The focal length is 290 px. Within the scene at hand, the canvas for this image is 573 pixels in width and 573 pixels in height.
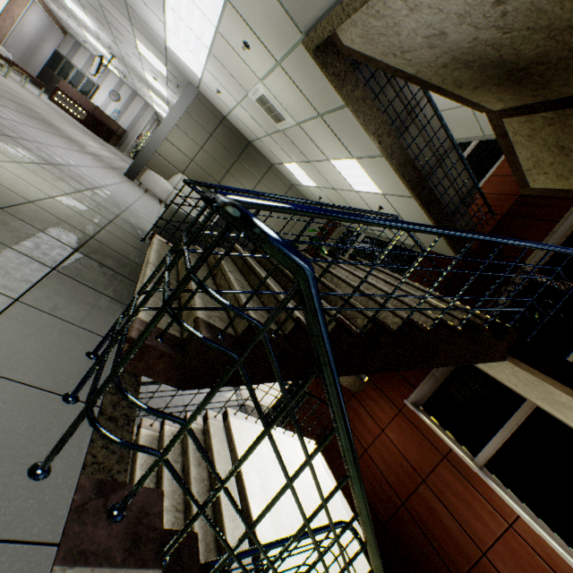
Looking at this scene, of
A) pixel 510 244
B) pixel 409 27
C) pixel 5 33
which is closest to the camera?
pixel 510 244

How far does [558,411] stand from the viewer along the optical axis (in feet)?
11.0

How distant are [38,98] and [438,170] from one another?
14.5 metres

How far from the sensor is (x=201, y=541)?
323cm

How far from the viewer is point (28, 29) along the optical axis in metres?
12.5

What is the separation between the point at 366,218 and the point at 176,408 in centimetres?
702

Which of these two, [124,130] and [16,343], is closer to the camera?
[16,343]

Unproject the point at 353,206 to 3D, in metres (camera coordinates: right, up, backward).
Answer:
(1.83, 2.19, -7.84)

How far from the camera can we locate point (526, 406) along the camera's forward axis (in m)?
4.19

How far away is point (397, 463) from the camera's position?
490 centimetres

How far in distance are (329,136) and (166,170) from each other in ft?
18.6

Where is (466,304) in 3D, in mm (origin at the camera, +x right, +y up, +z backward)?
(3463, -352, -5500)

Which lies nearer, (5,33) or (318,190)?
(318,190)

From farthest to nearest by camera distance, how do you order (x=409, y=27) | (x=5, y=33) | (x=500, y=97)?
1. (x=5, y=33)
2. (x=500, y=97)
3. (x=409, y=27)

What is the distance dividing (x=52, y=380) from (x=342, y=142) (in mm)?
5460

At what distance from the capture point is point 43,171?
11.2 feet

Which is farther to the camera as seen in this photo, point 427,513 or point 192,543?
point 427,513

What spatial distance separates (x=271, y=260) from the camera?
3514 millimetres

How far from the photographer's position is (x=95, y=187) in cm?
453

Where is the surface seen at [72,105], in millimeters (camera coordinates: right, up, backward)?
(-10330, 8770, -13859)

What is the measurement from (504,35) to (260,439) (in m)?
4.22

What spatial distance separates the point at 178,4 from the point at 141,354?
6399 millimetres

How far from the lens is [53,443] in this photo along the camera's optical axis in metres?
0.94
